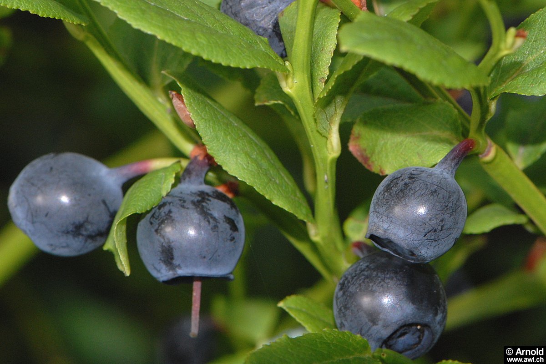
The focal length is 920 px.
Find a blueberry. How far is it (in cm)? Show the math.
Position in the image: (192, 235)
Endpoints: (190, 335), (200, 158)
Size in pixels = sqrt((200 - 190)^2 + (335 - 158)^2) = 177 px
Actual size ≈ 1.4 cm
Depth = focal length * actual size / size in pixels = 920 * 1.4 / 177 = 7.3 cm
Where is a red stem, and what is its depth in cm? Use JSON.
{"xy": [195, 306], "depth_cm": 7.6}
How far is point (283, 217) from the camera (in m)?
0.08
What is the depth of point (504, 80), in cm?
7.2
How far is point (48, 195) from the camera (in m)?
0.08
